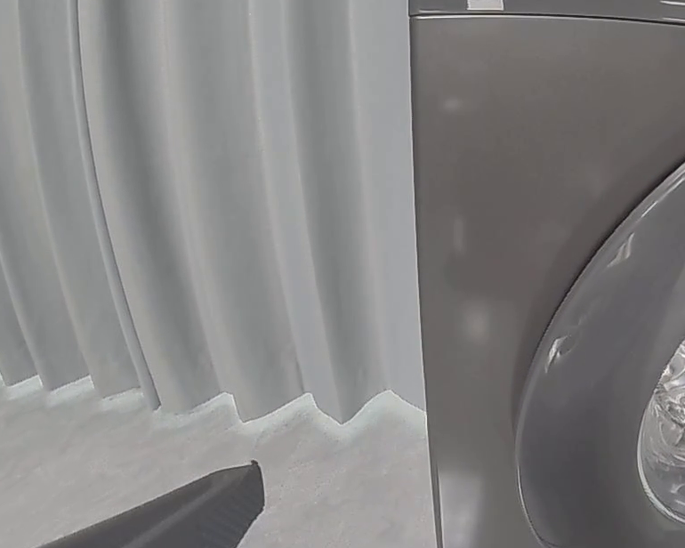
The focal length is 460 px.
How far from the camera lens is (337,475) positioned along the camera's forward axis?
0.857 meters

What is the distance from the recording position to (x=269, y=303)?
0.971 metres

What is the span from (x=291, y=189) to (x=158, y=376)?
523 millimetres

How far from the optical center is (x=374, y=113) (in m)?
0.763

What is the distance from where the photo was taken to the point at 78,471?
3.051ft

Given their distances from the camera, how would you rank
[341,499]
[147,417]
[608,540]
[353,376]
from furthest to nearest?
[147,417], [353,376], [341,499], [608,540]

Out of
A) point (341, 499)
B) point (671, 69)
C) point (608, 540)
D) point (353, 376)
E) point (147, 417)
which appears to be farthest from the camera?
point (147, 417)

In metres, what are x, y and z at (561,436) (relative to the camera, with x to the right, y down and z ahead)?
(0.131, 0.104, 0.258)

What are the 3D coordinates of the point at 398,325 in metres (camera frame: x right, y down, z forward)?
(0.106, 0.101, 0.905)

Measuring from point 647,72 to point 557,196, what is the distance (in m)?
0.083

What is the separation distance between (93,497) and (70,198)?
0.587m

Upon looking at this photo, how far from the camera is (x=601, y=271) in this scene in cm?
20.9

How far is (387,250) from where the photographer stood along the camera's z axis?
0.855m

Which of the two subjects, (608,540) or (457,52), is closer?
(457,52)

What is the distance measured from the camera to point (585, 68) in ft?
0.644

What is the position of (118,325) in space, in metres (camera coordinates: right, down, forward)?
(-0.506, 0.117, 1.037)

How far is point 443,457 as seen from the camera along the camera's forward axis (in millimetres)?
325

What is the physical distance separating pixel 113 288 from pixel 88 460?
383mm

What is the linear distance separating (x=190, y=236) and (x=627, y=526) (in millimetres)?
844

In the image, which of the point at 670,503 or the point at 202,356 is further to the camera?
the point at 202,356

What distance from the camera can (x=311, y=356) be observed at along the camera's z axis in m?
0.968

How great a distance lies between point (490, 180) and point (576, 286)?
0.242ft

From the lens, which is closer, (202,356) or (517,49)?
(517,49)
